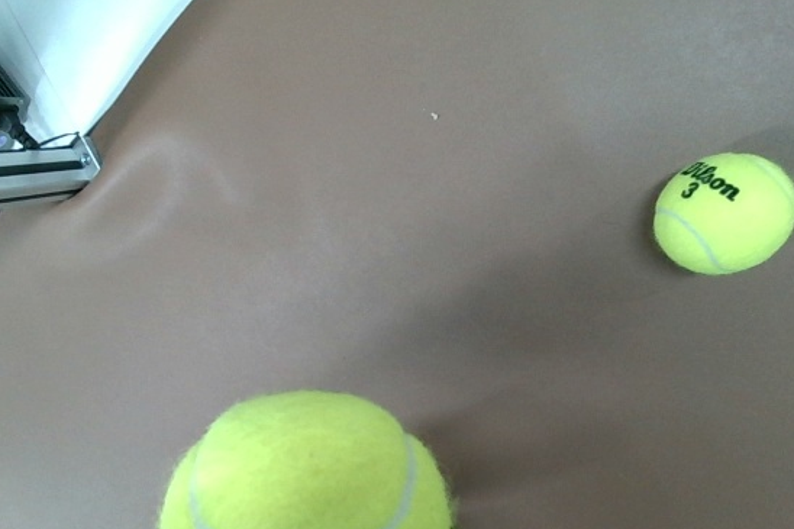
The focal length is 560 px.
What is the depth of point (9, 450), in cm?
86.8
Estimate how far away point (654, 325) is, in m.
0.385
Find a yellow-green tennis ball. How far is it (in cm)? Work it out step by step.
Position in the image: (729, 207)
Edge pixels: (725, 154), (725, 273)
Size in pixels = 273 − 154 = 119 px
Actual size ≈ 6.5 cm
Distance from the camera = focal length × actual size / size in pixels = 560 × 6.5 / 119 = 30.6 cm
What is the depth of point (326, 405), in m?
0.136
